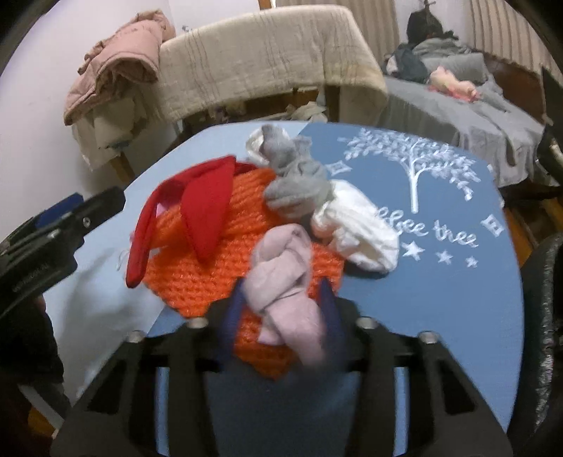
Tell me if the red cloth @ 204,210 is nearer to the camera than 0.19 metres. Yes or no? yes
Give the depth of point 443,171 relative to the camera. Somewhere near 21 centimetres.
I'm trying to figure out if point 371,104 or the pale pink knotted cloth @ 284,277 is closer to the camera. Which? The pale pink knotted cloth @ 284,277 is closer to the camera.
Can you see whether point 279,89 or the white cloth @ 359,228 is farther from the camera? Point 279,89 is deeper.
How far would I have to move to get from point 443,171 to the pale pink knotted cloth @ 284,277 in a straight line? Straight line: 25 centimetres.
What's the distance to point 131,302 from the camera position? Its depth is about 15 centimetres.
